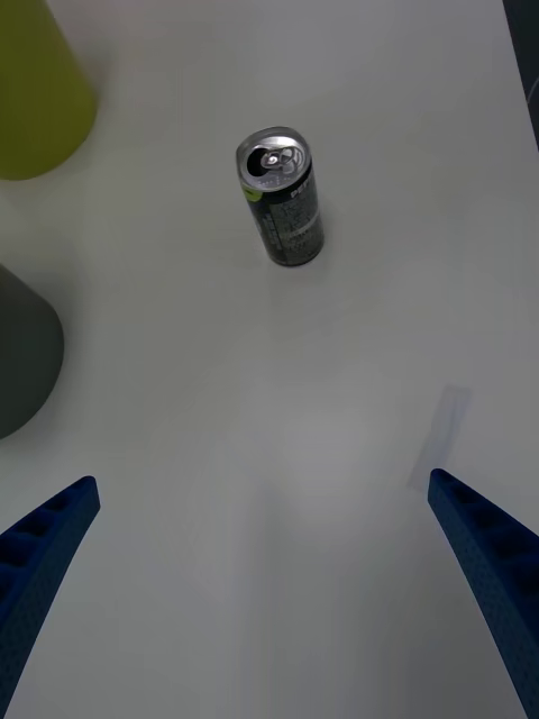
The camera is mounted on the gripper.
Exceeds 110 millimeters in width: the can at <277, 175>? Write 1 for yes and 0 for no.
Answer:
0
